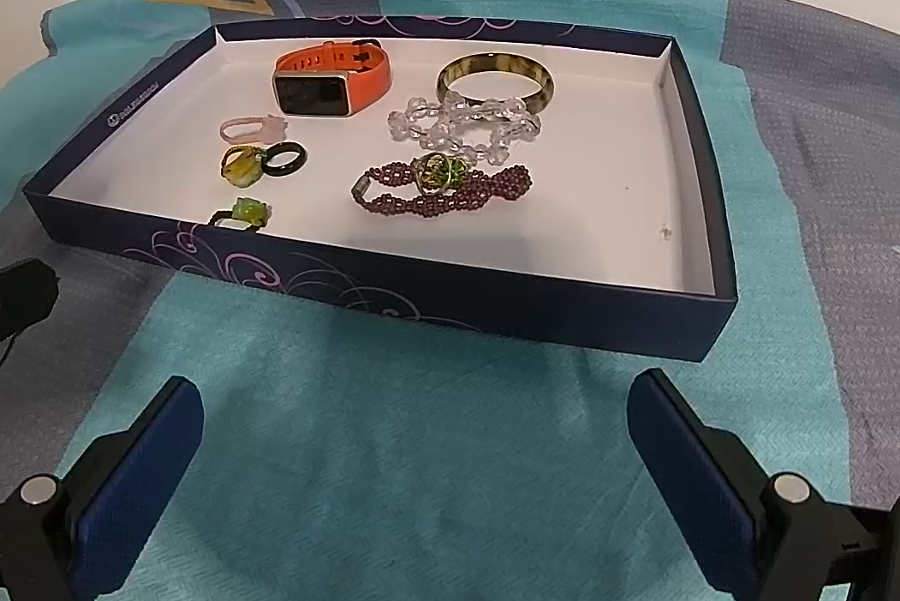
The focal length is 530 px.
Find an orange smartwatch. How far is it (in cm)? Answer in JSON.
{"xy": [330, 80], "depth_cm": 25.3}
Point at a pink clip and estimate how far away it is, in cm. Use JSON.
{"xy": [269, 130], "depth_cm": 25.6}
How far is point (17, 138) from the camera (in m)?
0.32
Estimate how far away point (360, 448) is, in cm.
14.1
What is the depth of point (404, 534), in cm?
12.1
